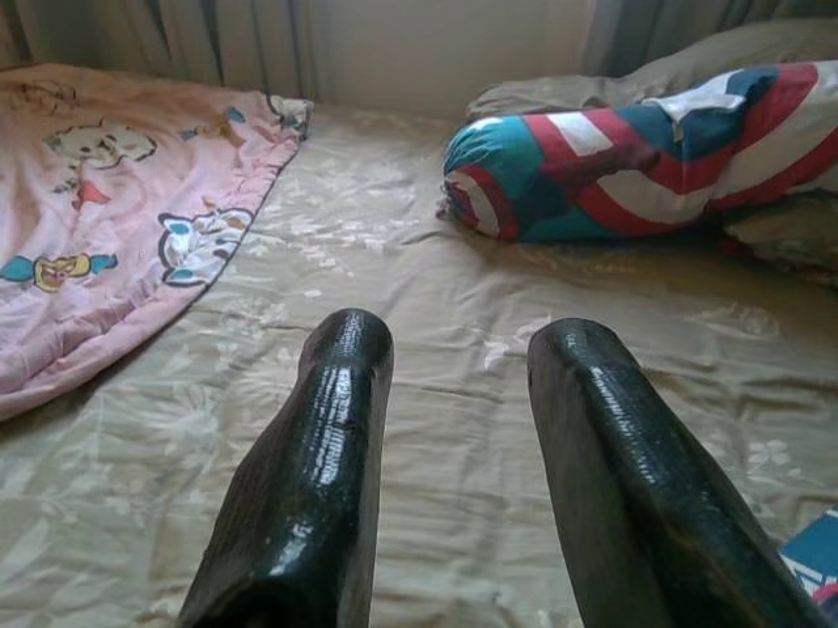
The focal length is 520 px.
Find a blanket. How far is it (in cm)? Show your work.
Position in the image: (644, 169)
Endpoints: (637, 105), (662, 233)
Span in the image = sqrt((662 - 637)^2 + (233 - 105)^2) = 130 px
True span: about 20.6 cm
Distance from the camera = focal length * true span / span in the image = 520 * 20.6 / 130 = 82.4 cm
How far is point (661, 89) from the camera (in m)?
0.919
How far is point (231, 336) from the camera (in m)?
0.622
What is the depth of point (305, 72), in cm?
129.0
